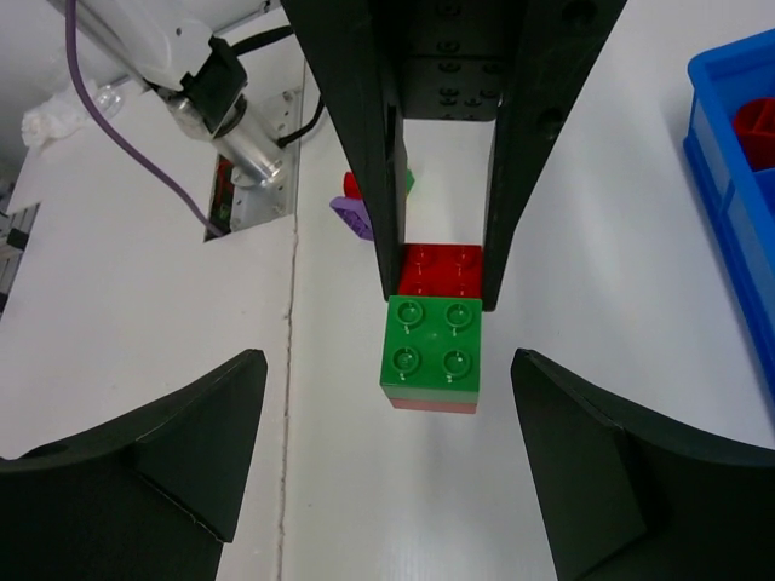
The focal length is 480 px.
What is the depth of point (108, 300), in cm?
61.0
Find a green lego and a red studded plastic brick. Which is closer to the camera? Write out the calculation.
Green lego: pixel (431, 333), depth ≈ 15.8 cm
Red studded plastic brick: pixel (437, 269), depth ≈ 18.7 cm
Depths: 15.8 < 18.7
Closer: green lego
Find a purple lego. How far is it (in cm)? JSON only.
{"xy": [351, 211], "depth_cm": 43.4}
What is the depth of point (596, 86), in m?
0.45
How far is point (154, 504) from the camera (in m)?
0.08
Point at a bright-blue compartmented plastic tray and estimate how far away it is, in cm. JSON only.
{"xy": [733, 75], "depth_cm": 32.7}
